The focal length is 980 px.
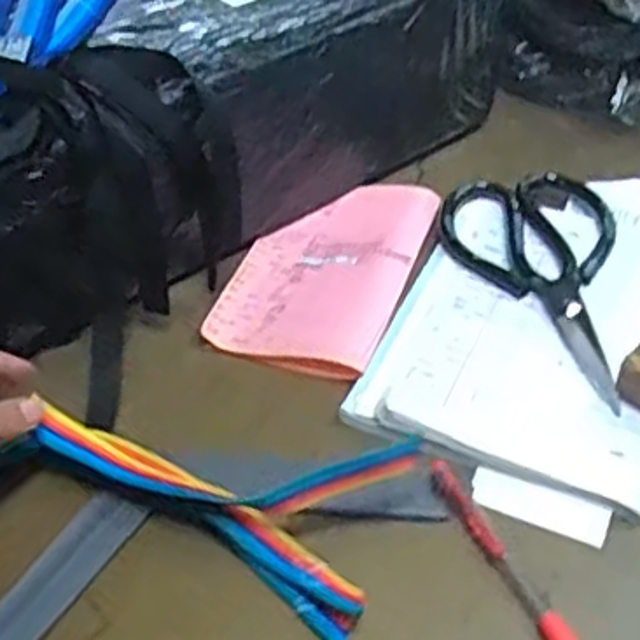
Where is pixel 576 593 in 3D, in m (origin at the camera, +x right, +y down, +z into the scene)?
(0.111, 0.118, 0.426)

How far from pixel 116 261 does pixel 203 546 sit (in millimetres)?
158

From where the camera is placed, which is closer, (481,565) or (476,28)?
(481,565)

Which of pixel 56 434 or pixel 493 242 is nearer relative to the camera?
pixel 56 434

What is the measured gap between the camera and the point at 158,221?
0.512m

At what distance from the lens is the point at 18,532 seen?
0.467 metres

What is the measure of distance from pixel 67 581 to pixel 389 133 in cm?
33.0

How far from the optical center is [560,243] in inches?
22.48

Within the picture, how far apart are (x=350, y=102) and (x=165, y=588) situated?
29.3 cm

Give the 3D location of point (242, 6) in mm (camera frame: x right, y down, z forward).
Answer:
(-44, -178, 547)

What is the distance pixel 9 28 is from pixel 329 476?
29.7 cm

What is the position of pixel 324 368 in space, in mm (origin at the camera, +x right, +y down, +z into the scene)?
(2, 26, 527)

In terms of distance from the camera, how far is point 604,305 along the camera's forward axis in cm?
53.4

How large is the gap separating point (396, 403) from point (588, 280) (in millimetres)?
144

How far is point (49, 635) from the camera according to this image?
1.383ft

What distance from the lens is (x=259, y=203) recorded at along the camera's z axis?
1.853 feet

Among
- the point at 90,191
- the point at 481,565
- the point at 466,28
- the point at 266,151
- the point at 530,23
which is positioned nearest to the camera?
the point at 481,565

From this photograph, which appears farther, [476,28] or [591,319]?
[476,28]

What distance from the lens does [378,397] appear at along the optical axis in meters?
0.493

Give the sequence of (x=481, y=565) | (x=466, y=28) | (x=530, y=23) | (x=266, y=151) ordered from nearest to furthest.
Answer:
(x=481, y=565) < (x=266, y=151) < (x=466, y=28) < (x=530, y=23)

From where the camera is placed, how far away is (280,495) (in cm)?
42.9

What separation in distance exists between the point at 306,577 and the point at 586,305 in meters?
0.219

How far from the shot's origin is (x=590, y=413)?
48.0 centimetres
